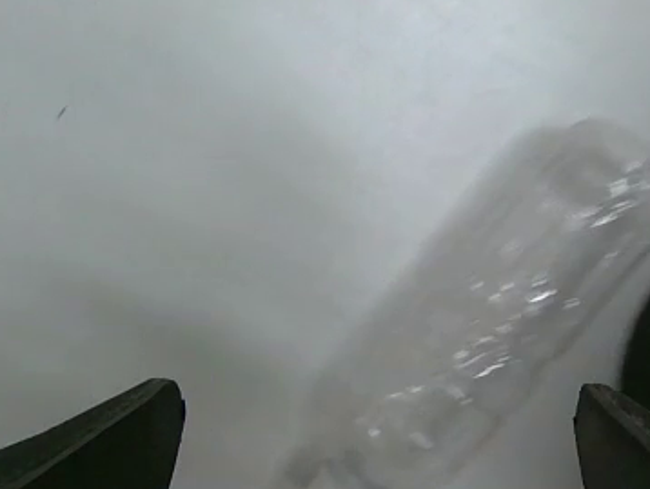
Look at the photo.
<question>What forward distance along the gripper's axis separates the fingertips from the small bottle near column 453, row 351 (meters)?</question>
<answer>The small bottle near column 453, row 351: 0.100 meters.</answer>
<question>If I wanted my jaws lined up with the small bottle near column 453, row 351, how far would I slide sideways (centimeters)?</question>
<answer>2.7 centimeters to the right.</answer>
